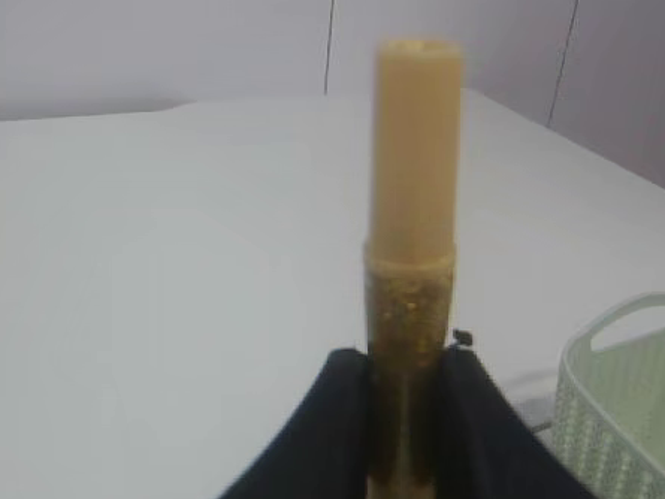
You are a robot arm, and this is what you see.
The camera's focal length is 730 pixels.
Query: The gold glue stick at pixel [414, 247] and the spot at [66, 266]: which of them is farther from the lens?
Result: The spot at [66, 266].
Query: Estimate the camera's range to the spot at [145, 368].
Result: About 457 millimeters.
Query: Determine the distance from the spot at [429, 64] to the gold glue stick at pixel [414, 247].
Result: About 26 millimeters.
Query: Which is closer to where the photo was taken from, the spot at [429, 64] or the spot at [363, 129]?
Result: The spot at [429, 64].
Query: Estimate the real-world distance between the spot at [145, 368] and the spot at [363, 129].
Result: About 468 millimeters.
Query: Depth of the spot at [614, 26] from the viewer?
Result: About 1100 millimeters.
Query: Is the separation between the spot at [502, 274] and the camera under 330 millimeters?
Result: No.
